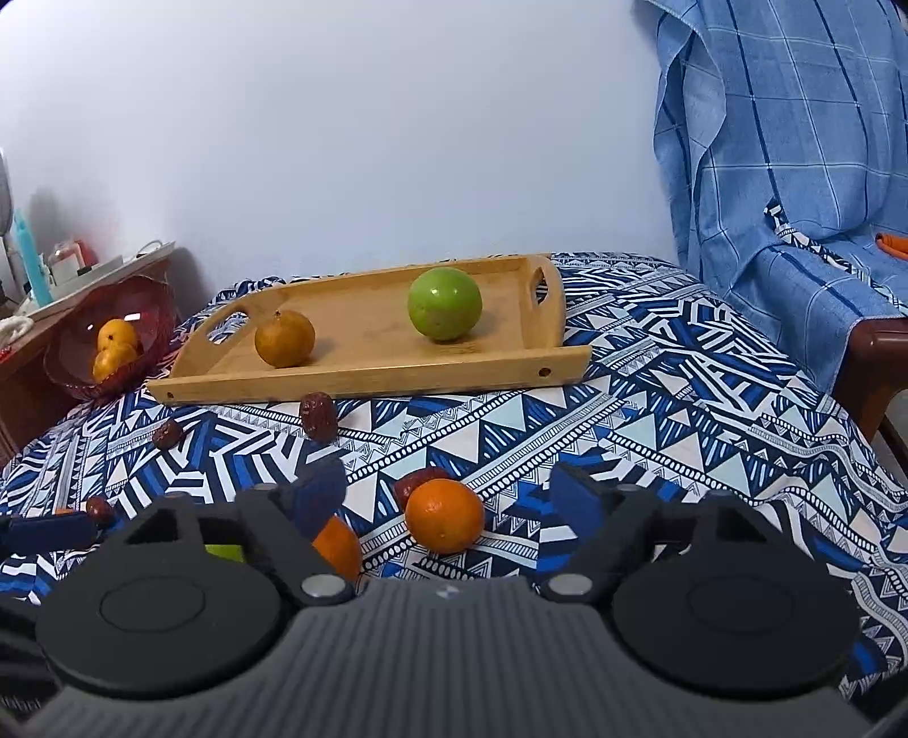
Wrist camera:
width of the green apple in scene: 5.8 cm
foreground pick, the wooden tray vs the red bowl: the wooden tray
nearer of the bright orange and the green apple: the bright orange
